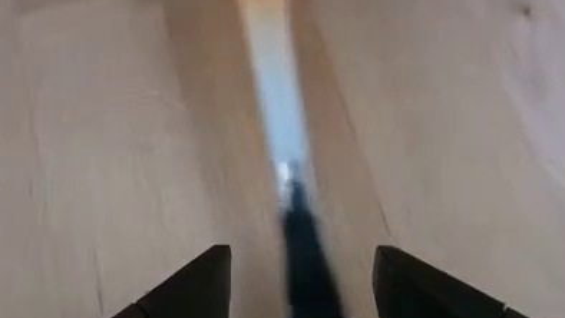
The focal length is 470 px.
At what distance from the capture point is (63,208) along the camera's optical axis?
129 mm

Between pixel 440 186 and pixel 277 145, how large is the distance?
0.05 m

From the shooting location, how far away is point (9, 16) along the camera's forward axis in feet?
0.49

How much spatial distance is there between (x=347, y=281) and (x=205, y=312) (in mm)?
58

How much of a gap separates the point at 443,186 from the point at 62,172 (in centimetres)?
11.1

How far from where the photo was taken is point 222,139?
13.7cm

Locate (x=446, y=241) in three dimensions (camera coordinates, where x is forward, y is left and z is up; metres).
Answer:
(0.130, -0.045, -0.023)

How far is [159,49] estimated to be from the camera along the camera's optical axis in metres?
0.15

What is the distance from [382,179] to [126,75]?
0.274 feet

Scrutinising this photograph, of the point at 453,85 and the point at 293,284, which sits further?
the point at 453,85

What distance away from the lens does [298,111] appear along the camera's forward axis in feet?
0.46

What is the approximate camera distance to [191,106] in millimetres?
140

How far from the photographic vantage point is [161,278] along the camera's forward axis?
124mm

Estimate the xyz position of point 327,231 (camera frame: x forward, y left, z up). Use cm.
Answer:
(13.0, -1.2, -2.0)

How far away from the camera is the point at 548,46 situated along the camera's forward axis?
5.93 inches

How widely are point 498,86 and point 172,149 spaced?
0.10 metres

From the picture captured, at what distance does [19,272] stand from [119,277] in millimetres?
29

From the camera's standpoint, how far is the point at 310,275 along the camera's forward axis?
0.412ft

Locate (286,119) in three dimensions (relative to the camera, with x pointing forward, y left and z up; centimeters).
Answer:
(14.0, -0.1, 1.2)
